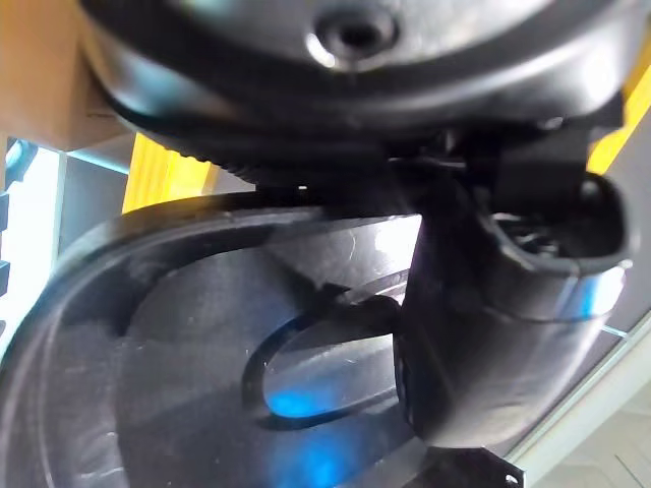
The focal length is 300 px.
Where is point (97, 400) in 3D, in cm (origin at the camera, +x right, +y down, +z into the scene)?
(-6.6, 3.7, 8.3)

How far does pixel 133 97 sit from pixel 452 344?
0.074 m

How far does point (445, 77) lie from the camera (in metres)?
0.042

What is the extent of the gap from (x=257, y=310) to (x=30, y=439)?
0.061 meters

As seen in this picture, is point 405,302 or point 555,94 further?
point 405,302

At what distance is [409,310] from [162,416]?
0.274 ft

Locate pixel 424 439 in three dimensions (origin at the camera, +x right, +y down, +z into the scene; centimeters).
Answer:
(2.3, 4.9, 8.4)

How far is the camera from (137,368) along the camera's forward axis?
8.6 cm

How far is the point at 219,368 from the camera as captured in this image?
97 mm

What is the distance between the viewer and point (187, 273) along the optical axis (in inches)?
3.18

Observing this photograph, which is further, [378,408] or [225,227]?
[378,408]

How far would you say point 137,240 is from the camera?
6.8 cm

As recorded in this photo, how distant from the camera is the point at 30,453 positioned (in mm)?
72

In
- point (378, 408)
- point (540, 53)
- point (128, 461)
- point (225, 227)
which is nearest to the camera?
point (540, 53)

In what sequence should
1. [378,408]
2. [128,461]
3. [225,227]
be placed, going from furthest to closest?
[378,408], [128,461], [225,227]

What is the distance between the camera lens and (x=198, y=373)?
95mm

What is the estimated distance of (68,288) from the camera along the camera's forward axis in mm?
67

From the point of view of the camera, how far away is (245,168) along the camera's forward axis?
0.063 m

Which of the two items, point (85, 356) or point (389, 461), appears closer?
point (85, 356)

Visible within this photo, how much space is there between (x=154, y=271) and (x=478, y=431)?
0.089 meters

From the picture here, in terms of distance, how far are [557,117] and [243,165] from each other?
5.4cm

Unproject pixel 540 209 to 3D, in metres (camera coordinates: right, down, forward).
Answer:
(0.035, -0.009, 0.053)

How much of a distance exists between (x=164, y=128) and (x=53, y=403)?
0.239 ft
